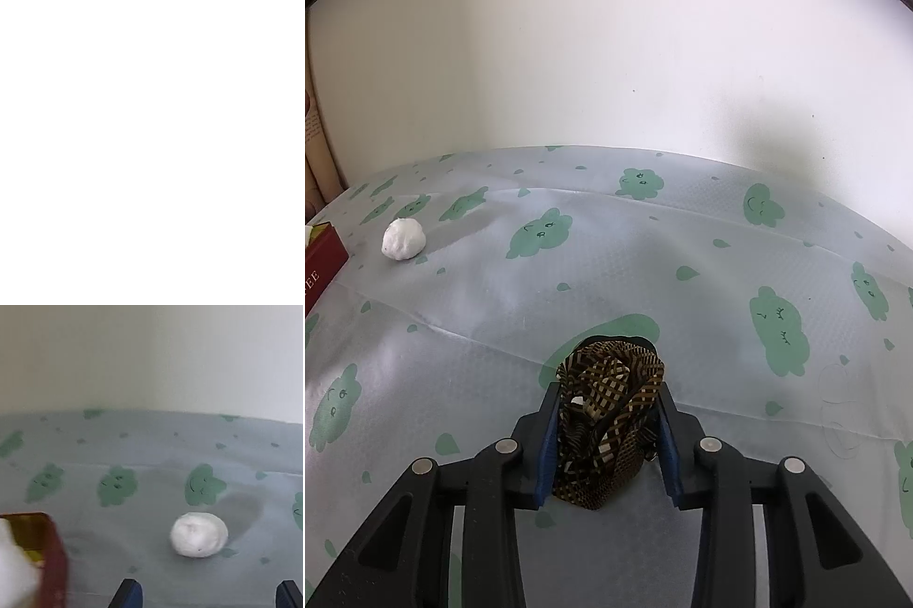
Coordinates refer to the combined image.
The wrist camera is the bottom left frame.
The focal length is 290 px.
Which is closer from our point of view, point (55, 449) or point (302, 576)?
point (302, 576)

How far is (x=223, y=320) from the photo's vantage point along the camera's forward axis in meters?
0.347

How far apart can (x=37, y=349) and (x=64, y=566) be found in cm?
34.9

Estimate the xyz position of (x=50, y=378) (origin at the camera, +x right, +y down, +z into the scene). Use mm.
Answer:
(-170, -133, 446)

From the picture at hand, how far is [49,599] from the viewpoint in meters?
0.169

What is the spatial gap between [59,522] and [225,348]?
11.89 inches

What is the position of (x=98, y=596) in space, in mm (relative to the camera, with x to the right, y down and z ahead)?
(-46, 108, 208)

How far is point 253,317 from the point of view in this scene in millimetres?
334

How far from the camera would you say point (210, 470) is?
33.0cm

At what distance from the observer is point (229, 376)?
0.391m

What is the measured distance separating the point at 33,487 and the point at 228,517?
0.751 ft

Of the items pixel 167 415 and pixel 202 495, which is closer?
pixel 202 495

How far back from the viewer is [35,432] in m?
0.430

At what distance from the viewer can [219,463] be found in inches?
13.39

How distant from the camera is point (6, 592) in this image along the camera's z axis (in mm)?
144

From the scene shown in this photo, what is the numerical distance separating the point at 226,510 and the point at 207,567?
0.241ft

